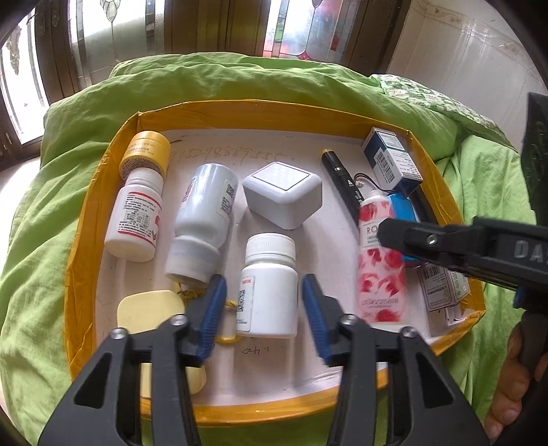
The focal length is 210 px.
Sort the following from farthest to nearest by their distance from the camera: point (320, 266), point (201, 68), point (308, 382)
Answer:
point (201, 68) > point (320, 266) > point (308, 382)

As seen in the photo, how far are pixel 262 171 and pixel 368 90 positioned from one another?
0.640ft

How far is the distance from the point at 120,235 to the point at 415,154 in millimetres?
293

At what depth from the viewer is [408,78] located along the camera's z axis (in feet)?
2.131

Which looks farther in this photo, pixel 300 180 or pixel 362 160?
pixel 362 160

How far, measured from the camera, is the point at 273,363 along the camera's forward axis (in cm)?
10.9

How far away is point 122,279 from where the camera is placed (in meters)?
0.117

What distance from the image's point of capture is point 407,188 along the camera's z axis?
0.170m

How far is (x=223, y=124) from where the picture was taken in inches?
7.32

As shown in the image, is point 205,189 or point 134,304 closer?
point 134,304

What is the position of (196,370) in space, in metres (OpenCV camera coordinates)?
(-0.035, 0.074, 0.086)

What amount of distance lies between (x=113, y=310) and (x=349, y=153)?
252 mm

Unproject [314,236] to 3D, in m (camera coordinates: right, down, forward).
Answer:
(0.038, 0.008, 0.155)

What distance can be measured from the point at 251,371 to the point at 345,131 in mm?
235

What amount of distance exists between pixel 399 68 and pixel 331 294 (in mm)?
1096

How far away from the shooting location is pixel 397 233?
104 mm

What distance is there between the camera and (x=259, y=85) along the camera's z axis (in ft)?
0.624

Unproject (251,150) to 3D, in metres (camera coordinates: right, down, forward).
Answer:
(-0.011, -0.069, 0.188)

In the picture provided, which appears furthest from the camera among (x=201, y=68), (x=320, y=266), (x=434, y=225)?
(x=201, y=68)

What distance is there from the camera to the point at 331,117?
18.8 centimetres

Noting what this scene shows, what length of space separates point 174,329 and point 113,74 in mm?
453

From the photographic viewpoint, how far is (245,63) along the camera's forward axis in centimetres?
30.3
